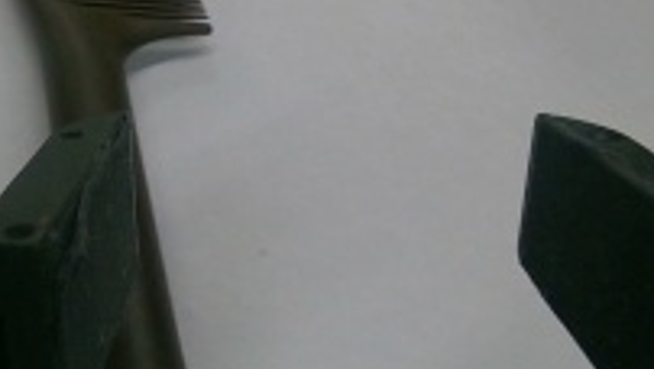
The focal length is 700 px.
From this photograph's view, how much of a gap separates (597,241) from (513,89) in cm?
14.2

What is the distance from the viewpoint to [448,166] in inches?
7.90

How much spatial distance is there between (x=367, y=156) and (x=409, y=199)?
0.052 feet

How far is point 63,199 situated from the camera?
3.00 inches

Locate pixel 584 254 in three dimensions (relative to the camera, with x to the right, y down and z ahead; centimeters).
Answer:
(3.3, 0.9, 9.5)

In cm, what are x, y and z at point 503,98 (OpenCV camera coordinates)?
(5.4, -2.7, 22.3)

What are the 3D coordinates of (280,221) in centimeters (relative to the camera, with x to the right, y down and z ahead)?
(-1.2, 0.9, 17.2)

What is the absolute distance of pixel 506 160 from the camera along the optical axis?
0.691 feet

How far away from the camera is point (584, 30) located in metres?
0.256

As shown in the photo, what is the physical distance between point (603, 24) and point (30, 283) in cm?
24.3

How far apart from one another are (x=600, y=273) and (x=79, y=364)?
64mm

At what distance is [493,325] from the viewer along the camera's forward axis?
18.1 cm

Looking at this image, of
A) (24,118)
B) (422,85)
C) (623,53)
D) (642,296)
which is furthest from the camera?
(623,53)

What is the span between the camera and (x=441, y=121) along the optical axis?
0.685ft

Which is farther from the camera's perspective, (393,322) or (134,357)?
(393,322)

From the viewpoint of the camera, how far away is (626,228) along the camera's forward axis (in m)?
0.086

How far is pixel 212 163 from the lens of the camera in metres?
0.173

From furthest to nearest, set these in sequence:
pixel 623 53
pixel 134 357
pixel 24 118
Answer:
pixel 623 53, pixel 24 118, pixel 134 357

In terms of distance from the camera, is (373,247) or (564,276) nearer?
(564,276)

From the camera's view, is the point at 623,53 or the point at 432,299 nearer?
the point at 432,299

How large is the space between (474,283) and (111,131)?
0.384 feet

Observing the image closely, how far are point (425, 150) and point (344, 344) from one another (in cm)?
6.4

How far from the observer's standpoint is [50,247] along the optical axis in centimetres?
6.9
